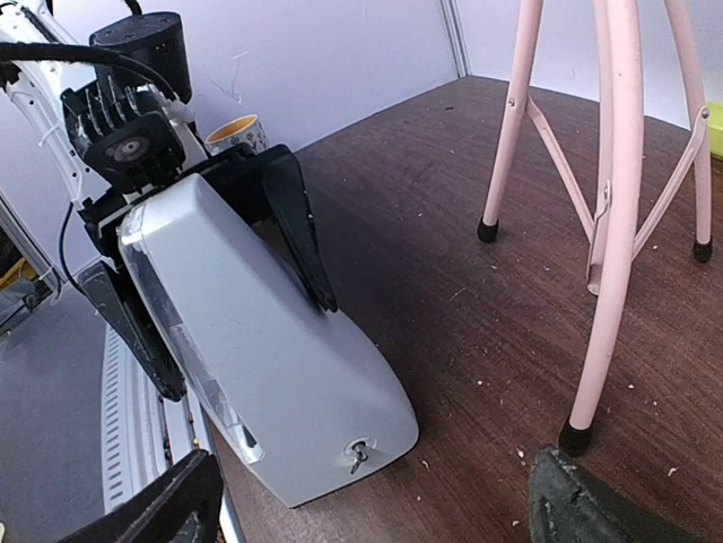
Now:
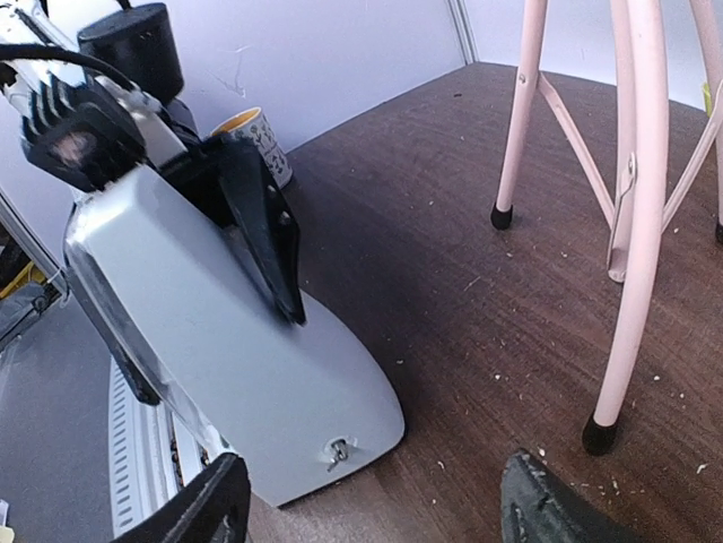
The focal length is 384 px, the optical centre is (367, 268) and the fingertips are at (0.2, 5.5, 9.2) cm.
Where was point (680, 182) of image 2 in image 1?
[659, 202]
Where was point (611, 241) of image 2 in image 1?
[590, 257]
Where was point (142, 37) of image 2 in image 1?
[158, 48]
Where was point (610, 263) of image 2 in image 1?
[589, 277]
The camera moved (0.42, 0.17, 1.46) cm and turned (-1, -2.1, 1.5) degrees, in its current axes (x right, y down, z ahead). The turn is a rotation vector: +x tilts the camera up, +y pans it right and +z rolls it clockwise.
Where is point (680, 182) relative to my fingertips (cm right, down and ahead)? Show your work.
Match in image 1: (659, 202)
Lens distortion: too large to triangulate
Estimated depth: about 17.8 cm
Right of the camera: about 19.4 cm
Down from the camera: about -5.3 cm
Offset = (right, down, depth) - fingertips = (19.4, -5.3, 17.8) - (0.2, 5.5, 9.2) = (19.2, -10.8, 8.6) cm
Between the fingers? no
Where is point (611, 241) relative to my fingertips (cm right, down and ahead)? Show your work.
Match in image 1: (590, 257)
Lens distortion: too large to triangulate
Estimated depth: about 22.1 cm
Right of the camera: about 16.4 cm
Down from the camera: about -1.8 cm
Offset = (right, down, depth) - fingertips = (16.4, -1.8, 22.1) - (0.2, 5.5, 9.2) = (16.2, -7.3, 12.9) cm
Between the fingers? no
